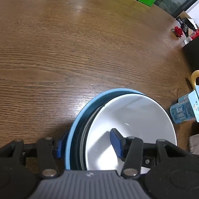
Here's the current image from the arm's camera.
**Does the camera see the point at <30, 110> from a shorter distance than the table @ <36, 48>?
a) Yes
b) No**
a)

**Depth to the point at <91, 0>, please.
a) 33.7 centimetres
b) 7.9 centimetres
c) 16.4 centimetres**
a)

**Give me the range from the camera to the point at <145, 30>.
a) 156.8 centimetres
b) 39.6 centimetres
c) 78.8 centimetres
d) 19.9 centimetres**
b)

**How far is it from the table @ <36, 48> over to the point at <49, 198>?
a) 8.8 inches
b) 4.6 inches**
a)

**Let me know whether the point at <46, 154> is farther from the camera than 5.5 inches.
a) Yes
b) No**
b)

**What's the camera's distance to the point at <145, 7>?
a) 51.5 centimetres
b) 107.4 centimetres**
a)

